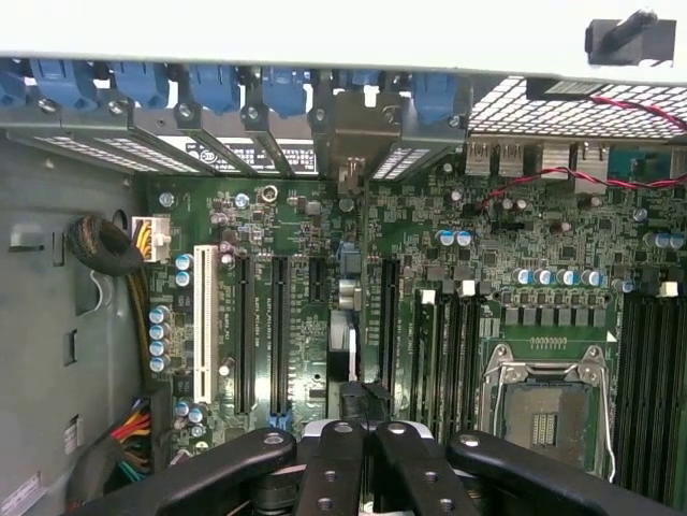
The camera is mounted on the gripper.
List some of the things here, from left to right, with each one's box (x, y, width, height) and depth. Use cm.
blue plastic clip: [30, 59, 68, 52], 11.2 cm
black cable bundle: [67, 215, 77, 61], 17.5 cm
blue plastic clip: [109, 61, 61, 49], 11.4 cm
white power connector: [132, 217, 40, 46], 21.8 cm
green motherboard: [148, 168, 539, 317], 24.2 cm
blue capacitor: [149, 340, 17, 17], 23.3 cm
blue capacitor: [175, 254, 18, 17], 23.1 cm
blue capacitor: [175, 400, 16, 17], 23.6 cm
blue plastic clip: [189, 64, 51, 50], 11.3 cm
white PCI slot: [193, 245, 26, 159], 22.7 cm
black PCI slot: [234, 258, 21, 156], 23.4 cm
blue plastic clip: [262, 67, 44, 51], 11.5 cm
black PCI slot: [271, 257, 19, 159], 23.7 cm
black RAM slot: [308, 258, 18, 44], 23.7 cm
black PCI slot: [379, 259, 21, 134], 23.9 cm
black PCI slot: [409, 292, 71, 150], 24.5 cm
blue plastic clip: [411, 72, 47, 53], 11.5 cm
blue capacitor: [455, 230, 17, 17], 23.8 cm
black PCI slot: [614, 295, 73, 209], 24.7 cm

